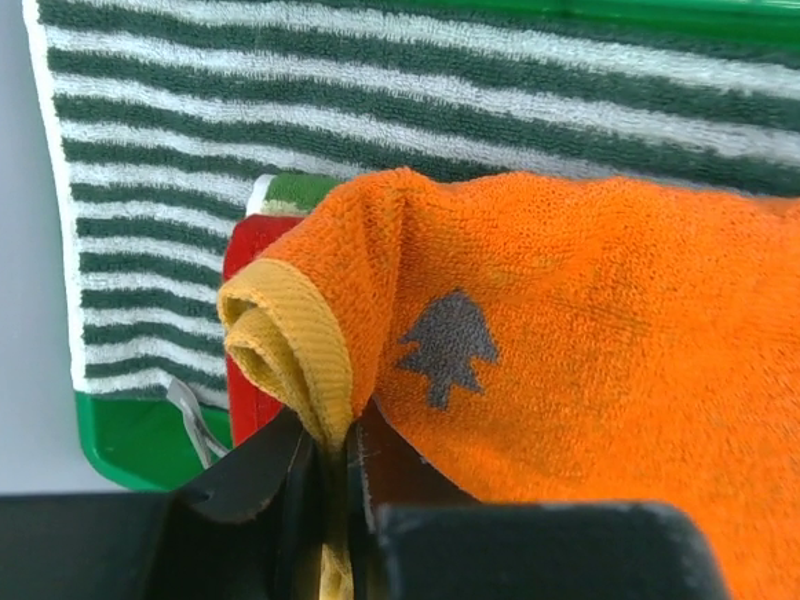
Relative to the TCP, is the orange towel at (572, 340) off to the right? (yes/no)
Yes.
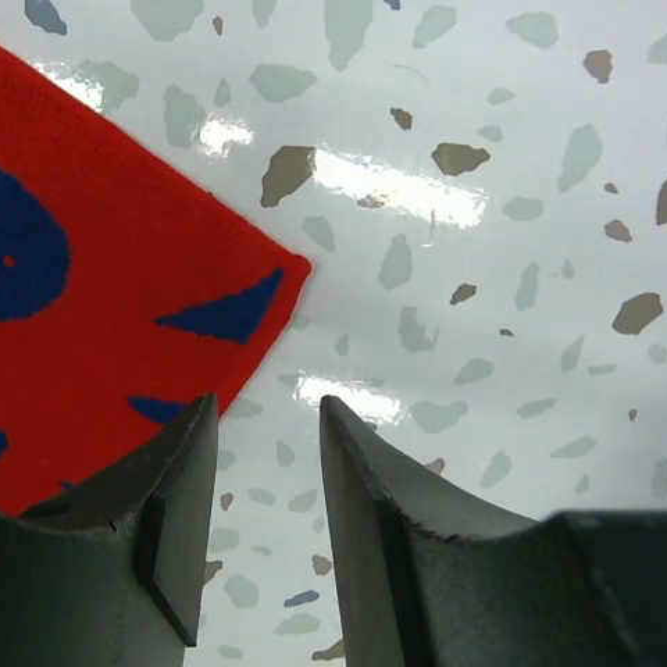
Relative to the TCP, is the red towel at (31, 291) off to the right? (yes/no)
No.
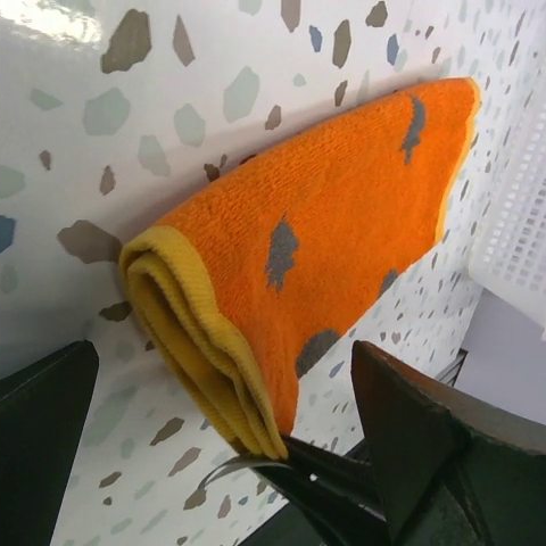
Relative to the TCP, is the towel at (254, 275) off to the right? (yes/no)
Yes.
